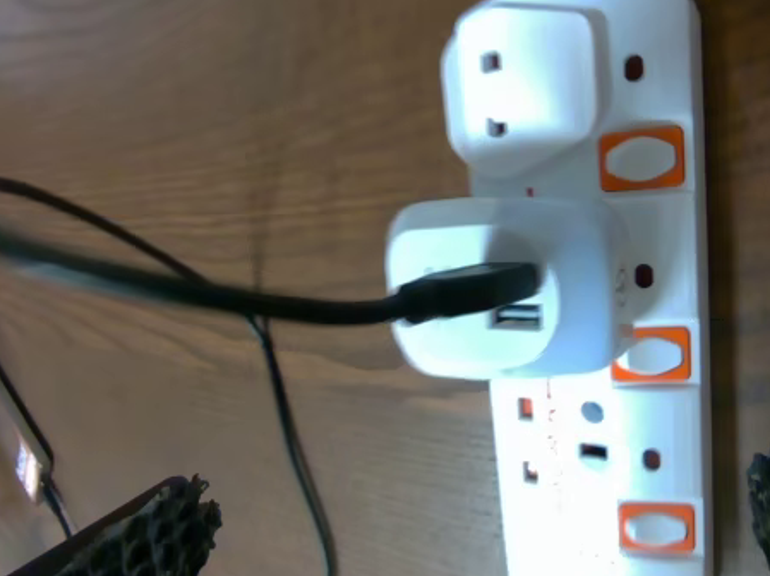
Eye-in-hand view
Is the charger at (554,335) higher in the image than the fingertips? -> yes
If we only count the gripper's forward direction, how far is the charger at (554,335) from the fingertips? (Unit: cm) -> 4.5
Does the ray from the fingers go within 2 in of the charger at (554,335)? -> yes
